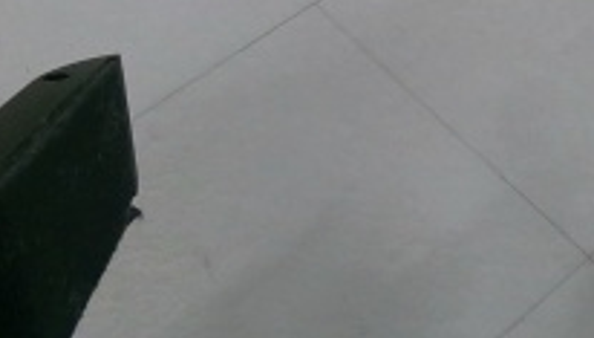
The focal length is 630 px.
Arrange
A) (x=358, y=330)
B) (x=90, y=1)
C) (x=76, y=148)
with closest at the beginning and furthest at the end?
(x=76, y=148), (x=358, y=330), (x=90, y=1)

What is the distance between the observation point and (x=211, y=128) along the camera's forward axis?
0.149 m

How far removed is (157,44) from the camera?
0.537ft

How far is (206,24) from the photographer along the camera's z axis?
6.50 inches

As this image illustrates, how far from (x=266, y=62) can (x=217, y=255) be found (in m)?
0.051

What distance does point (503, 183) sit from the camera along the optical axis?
0.434 ft

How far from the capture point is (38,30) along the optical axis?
0.172 m

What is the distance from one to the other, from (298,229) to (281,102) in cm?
3.3

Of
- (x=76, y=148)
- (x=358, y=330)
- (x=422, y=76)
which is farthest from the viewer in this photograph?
(x=422, y=76)

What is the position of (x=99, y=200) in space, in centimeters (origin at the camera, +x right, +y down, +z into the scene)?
(-2.7, 0.4, 8.9)

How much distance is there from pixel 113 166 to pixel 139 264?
48 mm

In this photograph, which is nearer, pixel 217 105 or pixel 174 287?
pixel 174 287

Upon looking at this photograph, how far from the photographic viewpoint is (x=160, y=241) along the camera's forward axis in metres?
0.136

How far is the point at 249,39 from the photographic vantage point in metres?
0.161

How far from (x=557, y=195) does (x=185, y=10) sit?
105 millimetres

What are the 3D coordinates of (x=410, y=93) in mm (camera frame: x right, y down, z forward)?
(27, -18, 146)

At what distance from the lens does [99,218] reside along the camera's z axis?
0.088m

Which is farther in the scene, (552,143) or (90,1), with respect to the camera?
(90,1)

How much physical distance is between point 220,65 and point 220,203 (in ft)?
0.127

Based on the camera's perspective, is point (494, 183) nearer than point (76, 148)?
No

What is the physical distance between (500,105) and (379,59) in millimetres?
31

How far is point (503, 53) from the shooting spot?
0.148 metres

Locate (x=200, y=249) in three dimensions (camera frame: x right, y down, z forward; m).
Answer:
(-0.020, 0.017, 0.134)
